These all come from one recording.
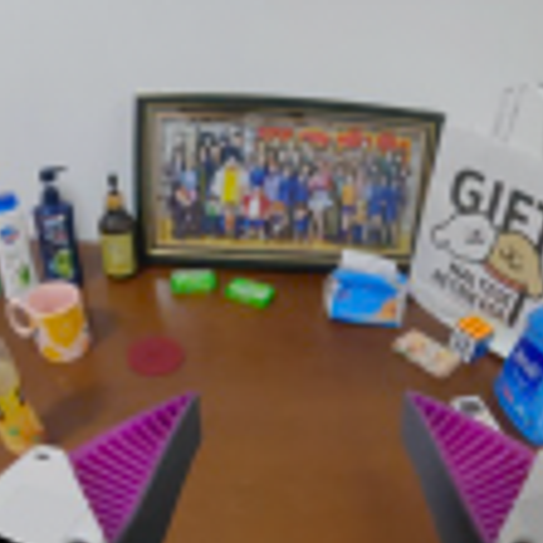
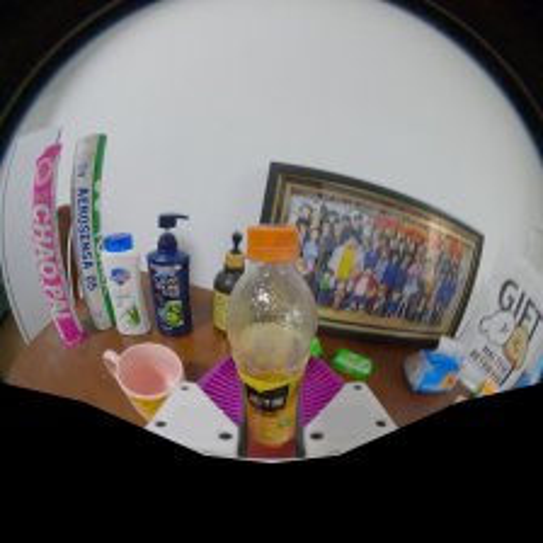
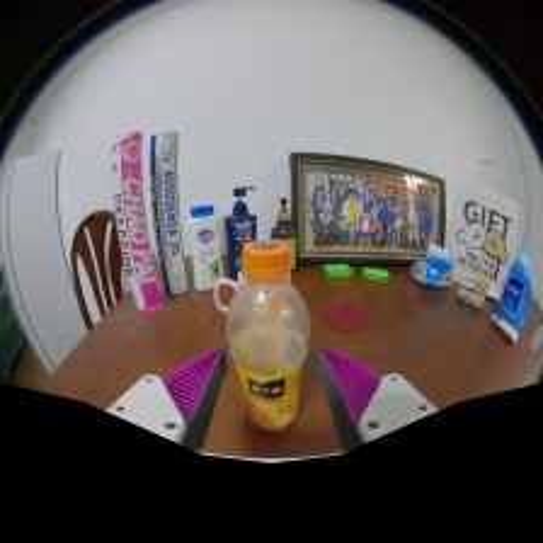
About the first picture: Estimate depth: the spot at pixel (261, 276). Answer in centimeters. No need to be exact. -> 89 cm.
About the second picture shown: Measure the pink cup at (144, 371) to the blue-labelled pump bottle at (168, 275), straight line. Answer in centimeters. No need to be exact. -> 17 cm.
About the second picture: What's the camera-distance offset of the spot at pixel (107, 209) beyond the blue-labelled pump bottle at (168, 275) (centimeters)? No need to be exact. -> 21 cm.
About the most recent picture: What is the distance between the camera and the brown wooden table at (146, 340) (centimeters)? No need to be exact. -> 33 cm.
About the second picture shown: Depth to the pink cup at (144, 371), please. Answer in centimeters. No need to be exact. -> 24 cm.
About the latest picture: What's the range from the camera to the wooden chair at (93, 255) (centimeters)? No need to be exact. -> 58 cm.
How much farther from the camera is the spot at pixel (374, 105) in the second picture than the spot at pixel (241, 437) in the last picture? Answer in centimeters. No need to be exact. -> 16 cm.
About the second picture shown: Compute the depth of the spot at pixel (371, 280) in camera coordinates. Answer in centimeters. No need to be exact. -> 44 cm.
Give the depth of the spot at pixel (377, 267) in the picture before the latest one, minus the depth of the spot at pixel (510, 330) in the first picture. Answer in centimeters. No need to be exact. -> -22 cm.
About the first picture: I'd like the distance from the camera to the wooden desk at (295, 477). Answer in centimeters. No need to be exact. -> 48 cm.
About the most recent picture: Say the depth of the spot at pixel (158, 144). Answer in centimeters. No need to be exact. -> 35 cm.
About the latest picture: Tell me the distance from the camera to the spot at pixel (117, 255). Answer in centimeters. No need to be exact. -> 62 cm.
